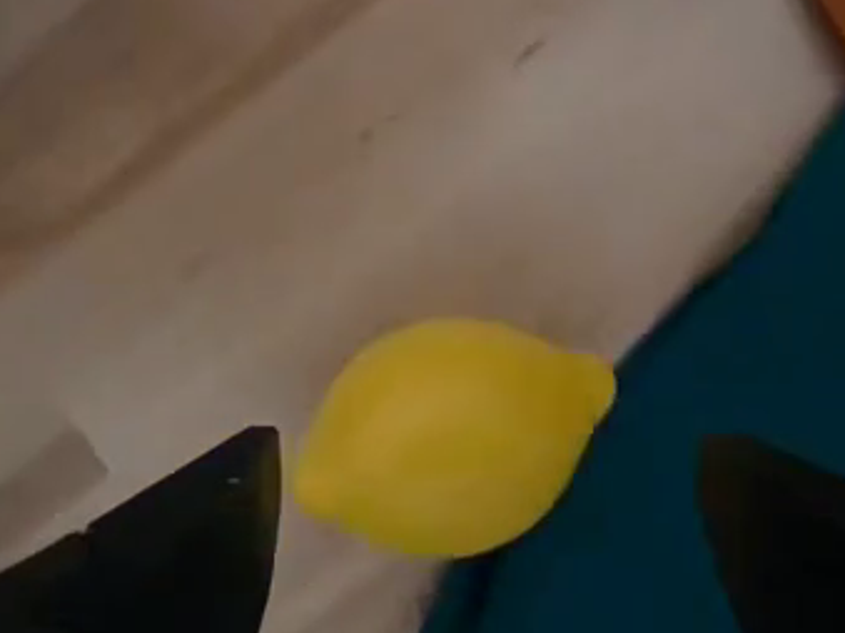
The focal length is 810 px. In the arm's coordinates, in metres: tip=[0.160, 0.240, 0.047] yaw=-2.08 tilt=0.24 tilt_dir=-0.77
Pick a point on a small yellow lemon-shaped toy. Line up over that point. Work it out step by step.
Small yellow lemon-shaped toy: pixel (459, 412)
Where the gripper would land: (465, 416)
Error right in the picture ≈ -0.001 m
Error up in the picture ≈ 0.000 m
Picture right, in the arm's axes = (cos(yaw), sin(yaw)) = (cos(-2.08), sin(-2.08)) = (-0.487, -0.873)
Picture up, in the arm's axes = (-sin(yaw), cos(yaw)) = (0.873, -0.487)
Move = error right × picture right + error up × picture up = -0.001 × (-0.487, -0.873) + 0.000 × (0.873, -0.487) = (0.000, 0.001) m
New position = tip + move = (0.160, 0.240) + (0.000, 0.001) = (0.160, 0.241) m
Length of the move = √(0.000² + 0.001²) = 0.001 m
Lined up already (within 0.02 m)? 0.001 < 0.02, so yes
